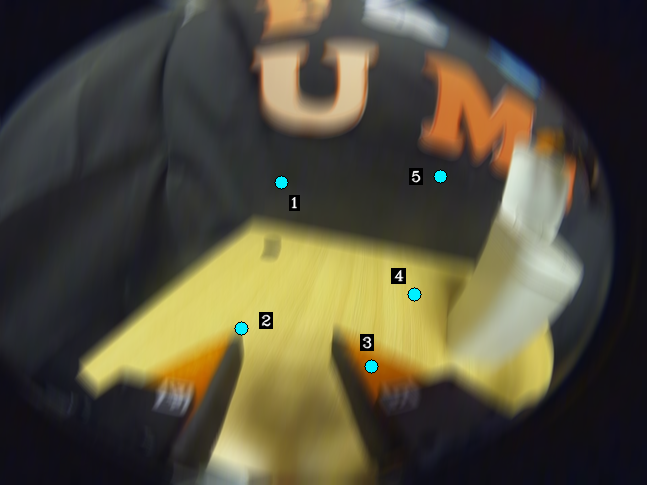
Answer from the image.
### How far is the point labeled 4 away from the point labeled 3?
0.482 m

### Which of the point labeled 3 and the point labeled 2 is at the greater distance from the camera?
the point labeled 2

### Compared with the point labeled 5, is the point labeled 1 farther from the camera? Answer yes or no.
yes

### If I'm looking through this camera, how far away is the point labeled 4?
0.528 m

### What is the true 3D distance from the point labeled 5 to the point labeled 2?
0.616 m

